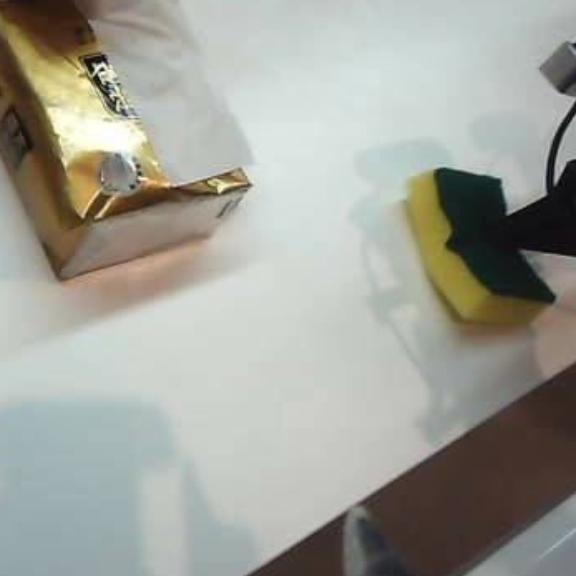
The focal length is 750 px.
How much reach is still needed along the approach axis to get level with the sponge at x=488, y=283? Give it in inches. 13.4 in
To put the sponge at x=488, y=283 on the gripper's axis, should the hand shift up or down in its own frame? down
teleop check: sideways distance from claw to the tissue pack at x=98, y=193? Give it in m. 0.038 m to the left
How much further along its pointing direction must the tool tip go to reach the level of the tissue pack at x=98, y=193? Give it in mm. 250 mm
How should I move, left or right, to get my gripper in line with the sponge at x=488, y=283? right
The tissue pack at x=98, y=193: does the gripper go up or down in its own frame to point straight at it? down
